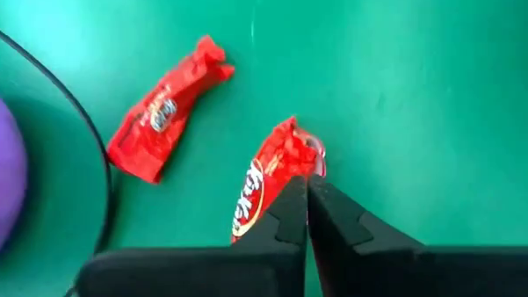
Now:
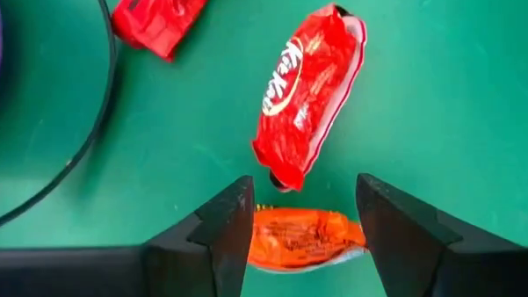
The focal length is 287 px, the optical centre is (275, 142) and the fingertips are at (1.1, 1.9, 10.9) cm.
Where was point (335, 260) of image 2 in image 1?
out of view
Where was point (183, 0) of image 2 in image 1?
[161, 133]
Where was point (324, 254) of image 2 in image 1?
out of view
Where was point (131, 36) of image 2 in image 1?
[122, 167]
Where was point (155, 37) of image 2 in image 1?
[141, 166]
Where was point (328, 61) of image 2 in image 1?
[288, 178]
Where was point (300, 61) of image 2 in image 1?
[262, 183]
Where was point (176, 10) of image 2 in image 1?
[156, 143]
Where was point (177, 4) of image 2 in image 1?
[156, 138]
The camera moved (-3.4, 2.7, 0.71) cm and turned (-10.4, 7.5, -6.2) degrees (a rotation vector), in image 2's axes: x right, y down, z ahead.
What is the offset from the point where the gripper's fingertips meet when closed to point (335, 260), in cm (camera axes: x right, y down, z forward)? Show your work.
In image 1: out of view, so can't triangulate
Estimated depth ~ 11.7 cm
Right of the camera = (x - centre x) * depth / focal length = (335 - 275) * 11.7 / 287 = 2.4 cm
Down from the camera = (y - centre y) * depth / focal length = (260 - 142) * 11.7 / 287 = 4.8 cm
Offset = (right, down, depth) - fingertips = (2.4, 4.8, 11.7) - (1.1, 1.9, 10.9) = (1.3, 2.9, 0.8) cm
Is that point where the fingertips would close? no
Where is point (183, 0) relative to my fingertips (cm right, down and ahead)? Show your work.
In image 1: (161, 133)
Lens distortion: small
With the camera's turn undone = (161, 133) rotated by (10.4, -7.5, 6.2) degrees = (116, 62)
Disparity in x = 116 - 183 = -67 px
Pixels from centre = 116 - 275 = -159 px
Depth = (focal length * move right - pixels from centre * move ahead) / disparity = (287 * (-3.4) - (-159) * 0.71) / (-67) = (-975.8 - (-112.89)) / (-67) = -862.91 / (-67) = 12.9 cm
Right of the camera = (x - centre x) * depth / focal length = (183 - 275) * 12.9 / 287 = -4.1 cm
Down from the camera = (y - centre y) * depth / focal length = (0 - 142) * 12.9 / 287 = -6.4 cm
Offset = (right, down, depth) - fingertips = (-4.1, -6.4, 12.9) - (1.1, 1.9, 10.9) = (-5.2, -8.3, 2.0) cm
Is that point where the fingertips would close? no
